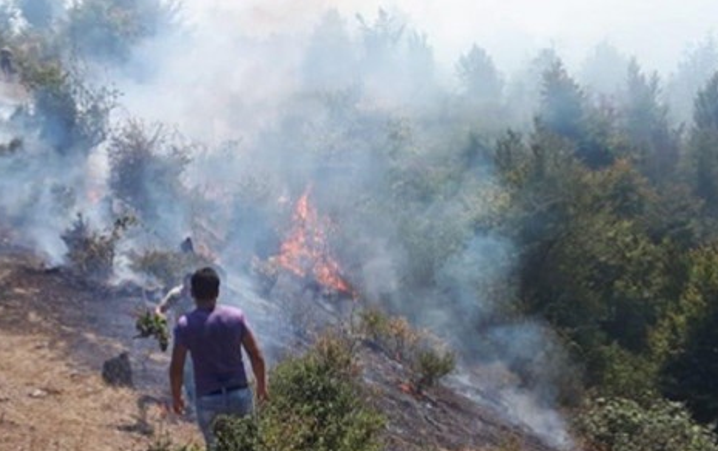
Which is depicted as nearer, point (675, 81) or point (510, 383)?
point (510, 383)

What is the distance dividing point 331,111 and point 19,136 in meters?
13.7

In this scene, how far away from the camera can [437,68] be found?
53.7m

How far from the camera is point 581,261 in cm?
2487

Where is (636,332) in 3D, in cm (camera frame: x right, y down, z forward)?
(762, 295, 2631)

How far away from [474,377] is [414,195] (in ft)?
26.2

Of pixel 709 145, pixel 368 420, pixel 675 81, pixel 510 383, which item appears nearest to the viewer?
pixel 368 420

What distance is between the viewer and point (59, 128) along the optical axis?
1794cm

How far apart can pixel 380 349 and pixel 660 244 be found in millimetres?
18596

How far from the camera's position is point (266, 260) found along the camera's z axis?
1997 centimetres

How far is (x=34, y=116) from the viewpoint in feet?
60.0

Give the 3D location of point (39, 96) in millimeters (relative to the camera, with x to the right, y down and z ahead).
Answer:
(-6126, -2471, 18051)

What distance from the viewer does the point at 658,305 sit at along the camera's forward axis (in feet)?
88.7

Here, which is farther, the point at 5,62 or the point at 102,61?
the point at 102,61

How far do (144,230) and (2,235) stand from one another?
2270 mm

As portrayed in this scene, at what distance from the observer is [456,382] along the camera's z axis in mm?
17338

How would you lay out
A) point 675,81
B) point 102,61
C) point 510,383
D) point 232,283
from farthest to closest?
point 675,81 → point 102,61 → point 510,383 → point 232,283

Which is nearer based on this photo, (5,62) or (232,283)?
(232,283)

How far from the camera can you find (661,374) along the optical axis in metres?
20.6

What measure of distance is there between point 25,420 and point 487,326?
51.1 ft

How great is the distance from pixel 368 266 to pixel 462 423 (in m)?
10.3

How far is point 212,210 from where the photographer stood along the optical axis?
2064cm

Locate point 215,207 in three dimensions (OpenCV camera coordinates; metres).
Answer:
(-3.18, -0.39, 20.91)
